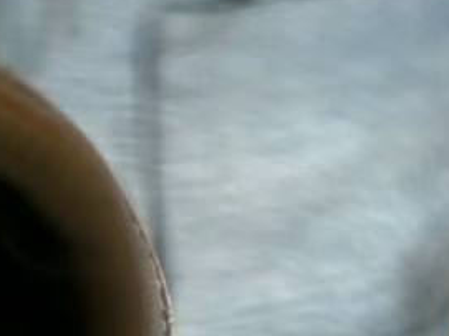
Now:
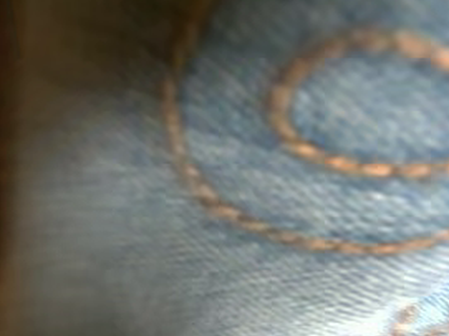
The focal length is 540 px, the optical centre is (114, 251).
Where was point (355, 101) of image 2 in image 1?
[236, 254]
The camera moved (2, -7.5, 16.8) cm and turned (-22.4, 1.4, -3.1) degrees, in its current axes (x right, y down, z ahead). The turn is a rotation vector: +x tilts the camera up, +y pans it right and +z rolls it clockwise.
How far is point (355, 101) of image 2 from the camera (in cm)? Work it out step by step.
In image 1: (236, 254)
Lens distortion: small
Without the rotation = (236, 254) rotated by (22.4, -1.4, 3.1) degrees = (236, 40)
Shift in x = 236 − 355 = -119 px
Pixels from centre = 236 − 114 = 122 px
Depth = (focal length × move right − pixels from centre × move ahead) / shift = (540 × 2 − 122 × 16.8) / (-119) = (1080 − 2049.6) / (-119) = -969.6 / (-119) = 8.1 cm
